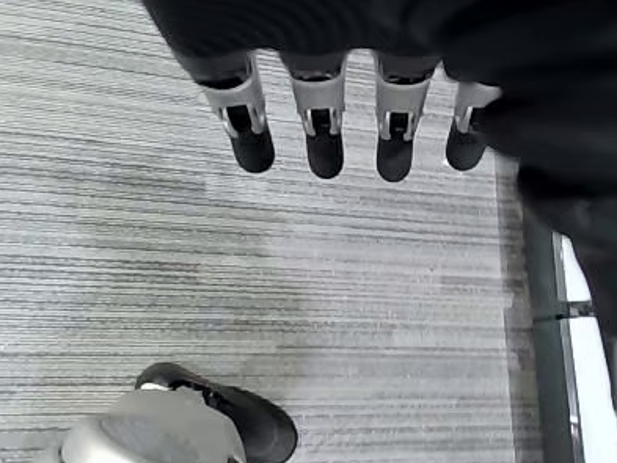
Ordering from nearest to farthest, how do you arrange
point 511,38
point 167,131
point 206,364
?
point 511,38, point 206,364, point 167,131

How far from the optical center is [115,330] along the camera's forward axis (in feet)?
1.955

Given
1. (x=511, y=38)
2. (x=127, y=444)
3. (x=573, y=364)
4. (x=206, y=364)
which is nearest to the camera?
(x=511, y=38)

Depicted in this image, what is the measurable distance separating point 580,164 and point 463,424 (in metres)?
0.622

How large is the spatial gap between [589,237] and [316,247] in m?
0.576

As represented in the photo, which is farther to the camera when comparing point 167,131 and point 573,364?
point 167,131

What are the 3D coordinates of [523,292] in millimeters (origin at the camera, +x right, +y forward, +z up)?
(300, 652, -86)

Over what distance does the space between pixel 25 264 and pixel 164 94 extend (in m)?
0.258

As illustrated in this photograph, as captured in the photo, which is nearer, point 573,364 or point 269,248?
point 573,364

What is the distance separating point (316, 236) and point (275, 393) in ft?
0.652

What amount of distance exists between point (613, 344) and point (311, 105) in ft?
0.354

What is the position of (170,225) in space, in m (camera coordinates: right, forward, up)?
(-0.165, 0.630, 0.008)

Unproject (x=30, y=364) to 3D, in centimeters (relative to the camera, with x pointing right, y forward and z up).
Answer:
(-29.5, 58.0, -14.4)

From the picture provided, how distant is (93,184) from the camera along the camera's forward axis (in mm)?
634

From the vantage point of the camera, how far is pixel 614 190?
58 mm

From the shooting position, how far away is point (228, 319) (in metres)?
0.609

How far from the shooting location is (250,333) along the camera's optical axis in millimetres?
607

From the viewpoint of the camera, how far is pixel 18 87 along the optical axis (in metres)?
0.656

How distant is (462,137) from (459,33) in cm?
9.3

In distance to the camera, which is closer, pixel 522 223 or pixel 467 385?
pixel 467 385

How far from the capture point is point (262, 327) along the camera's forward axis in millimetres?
609

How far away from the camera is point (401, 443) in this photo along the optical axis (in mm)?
591

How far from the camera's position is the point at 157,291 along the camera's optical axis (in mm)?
610
